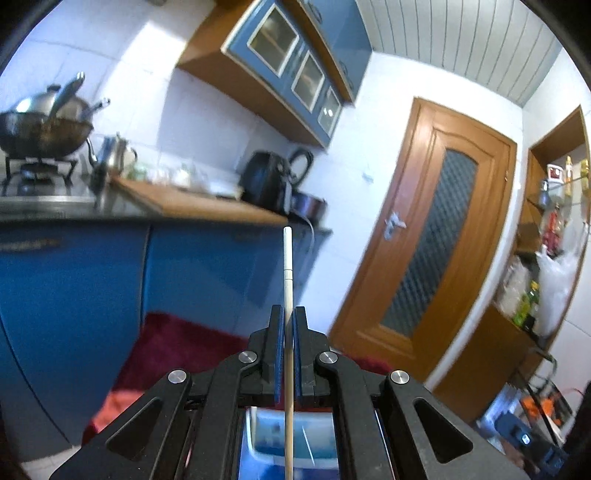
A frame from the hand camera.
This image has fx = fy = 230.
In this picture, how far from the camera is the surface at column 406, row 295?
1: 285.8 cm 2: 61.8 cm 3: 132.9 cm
3
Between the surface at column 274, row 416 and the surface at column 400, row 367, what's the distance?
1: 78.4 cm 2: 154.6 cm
2
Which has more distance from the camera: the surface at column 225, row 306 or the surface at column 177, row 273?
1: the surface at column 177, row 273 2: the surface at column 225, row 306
2
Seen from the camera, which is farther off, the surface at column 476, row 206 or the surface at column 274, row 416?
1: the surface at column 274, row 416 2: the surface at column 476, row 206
2
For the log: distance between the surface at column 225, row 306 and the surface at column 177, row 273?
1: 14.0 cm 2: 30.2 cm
2
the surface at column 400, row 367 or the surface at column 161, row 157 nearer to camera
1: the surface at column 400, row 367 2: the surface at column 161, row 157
2
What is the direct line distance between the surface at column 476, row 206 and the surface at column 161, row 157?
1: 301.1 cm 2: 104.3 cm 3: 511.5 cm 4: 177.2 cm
4
